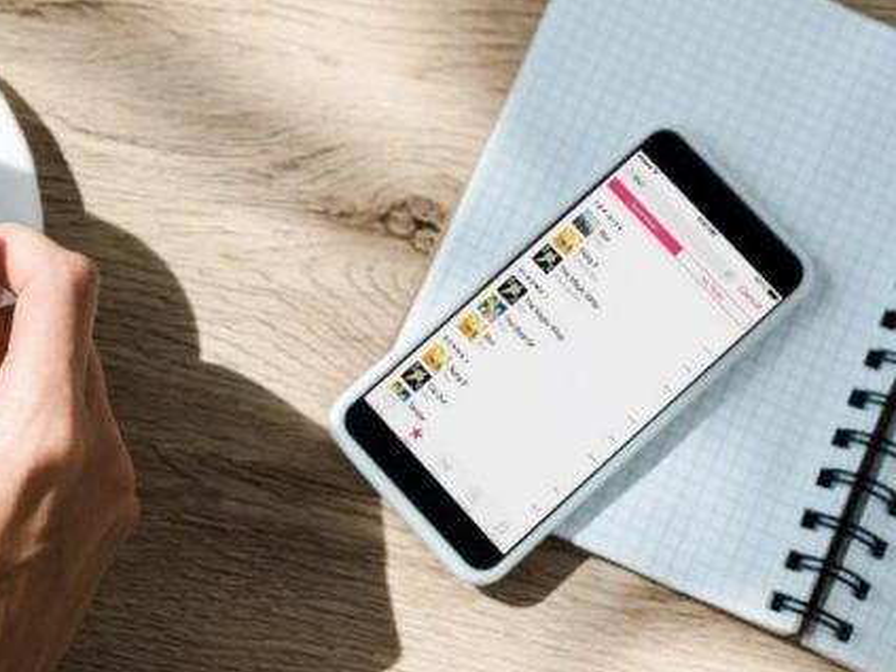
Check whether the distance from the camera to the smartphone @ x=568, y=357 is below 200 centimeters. yes
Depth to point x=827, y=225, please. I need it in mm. approximately 782 millimeters
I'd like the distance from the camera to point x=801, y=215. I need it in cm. approximately 78.3 centimeters
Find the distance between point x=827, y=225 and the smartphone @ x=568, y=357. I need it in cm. approximately 9.2 centimeters
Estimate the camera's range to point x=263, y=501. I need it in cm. approximately 77.4 centimeters
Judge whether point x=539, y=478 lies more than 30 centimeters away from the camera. yes
